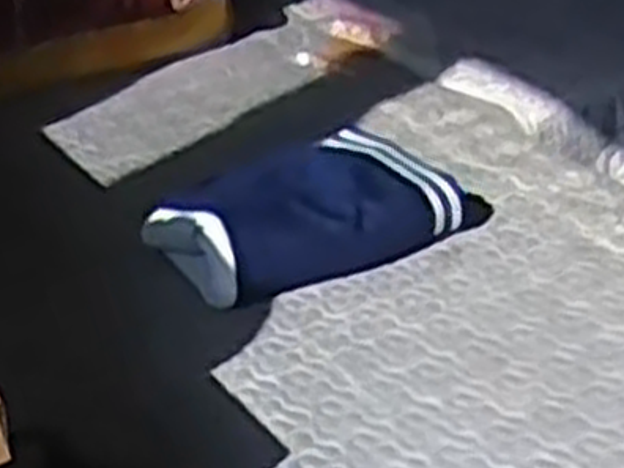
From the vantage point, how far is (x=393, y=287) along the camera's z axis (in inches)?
43.66

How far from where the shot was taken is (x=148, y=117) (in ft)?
4.527

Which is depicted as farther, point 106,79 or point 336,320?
point 106,79

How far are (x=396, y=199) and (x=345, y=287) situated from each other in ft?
0.310

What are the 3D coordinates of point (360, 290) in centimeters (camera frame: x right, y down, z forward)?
(4.2, 5.0, 110.1)

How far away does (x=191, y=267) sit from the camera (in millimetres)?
1102

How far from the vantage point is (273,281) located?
1072mm

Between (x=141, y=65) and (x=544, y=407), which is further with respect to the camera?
(x=141, y=65)

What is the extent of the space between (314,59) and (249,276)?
485 millimetres

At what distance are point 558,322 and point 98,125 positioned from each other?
585mm

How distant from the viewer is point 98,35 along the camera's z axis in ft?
4.758

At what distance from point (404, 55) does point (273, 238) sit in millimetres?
522

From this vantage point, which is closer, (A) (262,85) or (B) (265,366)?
(B) (265,366)

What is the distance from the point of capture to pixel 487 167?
1.271 metres

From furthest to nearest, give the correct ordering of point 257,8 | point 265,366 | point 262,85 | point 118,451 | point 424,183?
point 257,8
point 262,85
point 424,183
point 265,366
point 118,451

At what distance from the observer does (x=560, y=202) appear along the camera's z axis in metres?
1.200

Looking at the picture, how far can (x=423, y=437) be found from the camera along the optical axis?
0.944 meters

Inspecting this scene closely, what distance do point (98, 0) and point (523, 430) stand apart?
71.4 cm

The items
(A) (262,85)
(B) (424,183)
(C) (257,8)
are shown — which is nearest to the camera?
(B) (424,183)

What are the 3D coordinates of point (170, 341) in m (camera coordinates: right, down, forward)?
(-0.117, 0.089, 1.035)

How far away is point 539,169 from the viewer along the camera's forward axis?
4.108 feet

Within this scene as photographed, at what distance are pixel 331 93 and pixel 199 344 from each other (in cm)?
48.0

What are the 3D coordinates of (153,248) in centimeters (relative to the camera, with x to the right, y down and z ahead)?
(-14.6, 1.3, 115.0)
